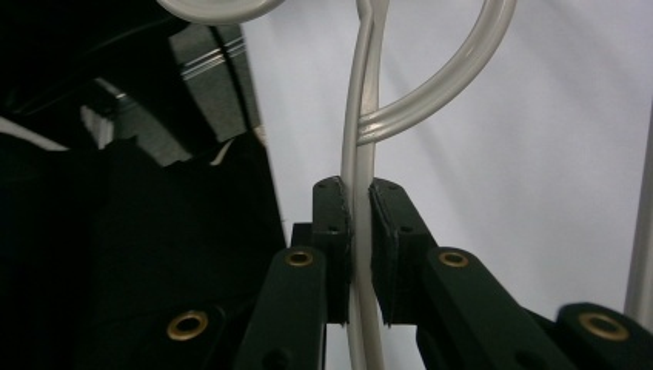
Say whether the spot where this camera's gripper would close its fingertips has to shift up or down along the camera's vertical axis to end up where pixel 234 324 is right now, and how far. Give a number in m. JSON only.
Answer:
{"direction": "down", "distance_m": 0.019}

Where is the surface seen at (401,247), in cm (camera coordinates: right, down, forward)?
(1.7, 1.4, 7.5)

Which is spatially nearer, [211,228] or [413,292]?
[413,292]

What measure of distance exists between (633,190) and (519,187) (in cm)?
5.5

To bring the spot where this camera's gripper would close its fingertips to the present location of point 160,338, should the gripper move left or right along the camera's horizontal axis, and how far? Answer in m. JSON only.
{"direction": "left", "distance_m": 0.035}

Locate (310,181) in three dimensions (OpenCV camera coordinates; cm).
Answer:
(-1.1, -0.3, 24.3)

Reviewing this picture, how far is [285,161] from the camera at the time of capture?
10.13 inches

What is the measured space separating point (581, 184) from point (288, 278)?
0.198 metres

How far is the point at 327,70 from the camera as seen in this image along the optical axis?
281mm

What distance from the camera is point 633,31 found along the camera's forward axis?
0.705ft

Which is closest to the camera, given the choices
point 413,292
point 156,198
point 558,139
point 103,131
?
point 413,292

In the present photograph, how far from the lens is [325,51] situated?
291 mm

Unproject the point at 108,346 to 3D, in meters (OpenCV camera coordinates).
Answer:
(-0.156, 0.116, 0.238)

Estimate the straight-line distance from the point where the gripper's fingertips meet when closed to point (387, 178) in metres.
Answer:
0.118

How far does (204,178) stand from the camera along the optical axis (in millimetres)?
364

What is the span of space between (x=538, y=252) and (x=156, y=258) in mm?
270

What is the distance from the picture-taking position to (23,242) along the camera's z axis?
23.5 cm

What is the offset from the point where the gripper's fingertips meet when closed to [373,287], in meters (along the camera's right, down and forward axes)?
(0.004, 0.021, -0.022)

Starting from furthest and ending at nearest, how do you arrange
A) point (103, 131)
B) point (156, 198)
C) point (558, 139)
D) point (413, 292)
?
point (103, 131), point (156, 198), point (558, 139), point (413, 292)

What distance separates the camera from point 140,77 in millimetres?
429

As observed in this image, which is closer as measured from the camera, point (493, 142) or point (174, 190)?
point (493, 142)

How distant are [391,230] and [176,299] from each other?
0.226m

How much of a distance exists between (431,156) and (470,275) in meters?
0.167

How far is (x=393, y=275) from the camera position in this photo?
0.252 feet

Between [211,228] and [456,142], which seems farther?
[211,228]

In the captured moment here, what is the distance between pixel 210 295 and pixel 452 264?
22.5 centimetres

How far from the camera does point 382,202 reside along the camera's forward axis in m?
0.088
